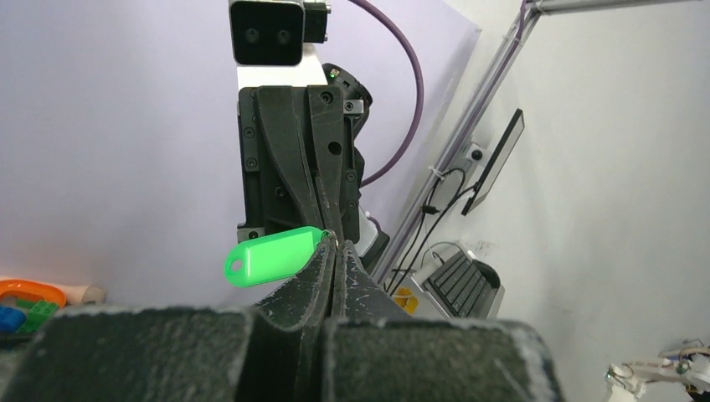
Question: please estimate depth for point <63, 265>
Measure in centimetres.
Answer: 72.8 cm

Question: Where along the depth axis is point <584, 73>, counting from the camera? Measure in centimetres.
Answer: 98.3 cm

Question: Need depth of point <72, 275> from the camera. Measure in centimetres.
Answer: 74.1 cm

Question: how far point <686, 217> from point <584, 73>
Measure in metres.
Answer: 0.793 m

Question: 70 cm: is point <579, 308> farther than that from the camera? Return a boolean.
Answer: true

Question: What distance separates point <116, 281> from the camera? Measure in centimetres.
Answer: 76.6 cm

